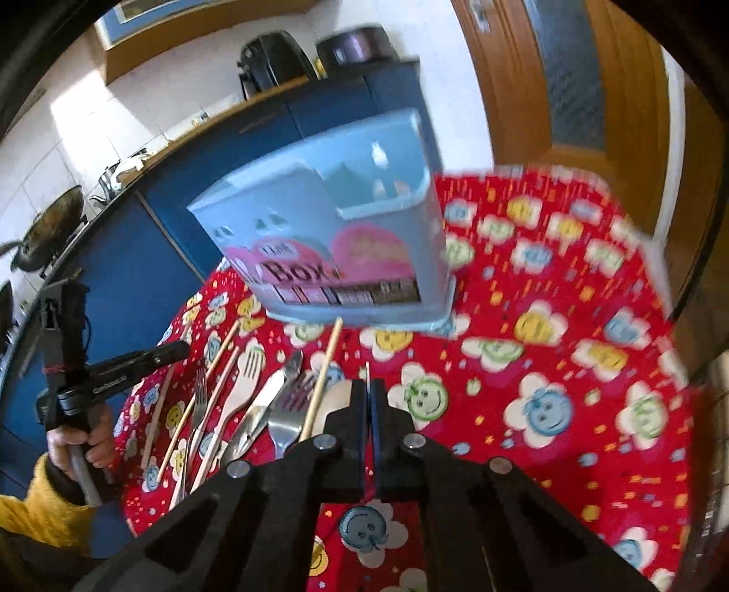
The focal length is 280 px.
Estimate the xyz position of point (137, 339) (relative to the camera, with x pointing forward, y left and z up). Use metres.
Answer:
(0.514, 0.556, -0.057)

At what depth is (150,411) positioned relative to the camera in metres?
0.240

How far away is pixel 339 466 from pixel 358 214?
0.123 m

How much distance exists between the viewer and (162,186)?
1.505 ft

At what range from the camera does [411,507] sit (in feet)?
0.399

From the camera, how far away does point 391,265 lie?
0.169 meters

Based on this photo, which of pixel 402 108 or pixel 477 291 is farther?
pixel 402 108

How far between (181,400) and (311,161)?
0.850 ft

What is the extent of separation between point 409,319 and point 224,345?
182 millimetres

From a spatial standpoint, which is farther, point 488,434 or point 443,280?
point 443,280

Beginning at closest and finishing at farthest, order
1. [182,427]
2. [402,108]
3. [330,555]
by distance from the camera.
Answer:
[330,555]
[182,427]
[402,108]

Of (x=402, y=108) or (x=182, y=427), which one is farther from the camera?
(x=402, y=108)

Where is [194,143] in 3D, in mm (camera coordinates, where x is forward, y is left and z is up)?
(469, 399, 405)

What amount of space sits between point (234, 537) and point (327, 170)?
0.218 meters

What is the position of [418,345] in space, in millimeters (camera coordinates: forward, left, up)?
(181, -35, -19)

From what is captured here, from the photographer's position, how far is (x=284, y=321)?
25.7 centimetres

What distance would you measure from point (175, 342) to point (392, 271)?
218 mm

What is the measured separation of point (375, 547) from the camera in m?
0.111

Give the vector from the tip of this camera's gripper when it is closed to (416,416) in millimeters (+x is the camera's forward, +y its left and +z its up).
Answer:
(27, -29, -23)

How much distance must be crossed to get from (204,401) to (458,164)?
1.483m

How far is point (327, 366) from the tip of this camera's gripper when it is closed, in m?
0.065

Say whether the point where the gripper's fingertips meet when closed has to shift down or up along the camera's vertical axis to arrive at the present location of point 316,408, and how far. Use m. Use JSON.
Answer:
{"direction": "down", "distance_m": 0.023}

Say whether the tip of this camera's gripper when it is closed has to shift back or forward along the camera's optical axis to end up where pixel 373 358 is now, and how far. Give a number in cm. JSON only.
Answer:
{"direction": "forward", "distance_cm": 6.1}

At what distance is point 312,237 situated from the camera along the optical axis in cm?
16.4

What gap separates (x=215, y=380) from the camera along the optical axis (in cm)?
23.3

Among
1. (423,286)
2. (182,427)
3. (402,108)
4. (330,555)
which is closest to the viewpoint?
(330,555)

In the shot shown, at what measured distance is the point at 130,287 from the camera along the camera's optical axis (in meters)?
0.474
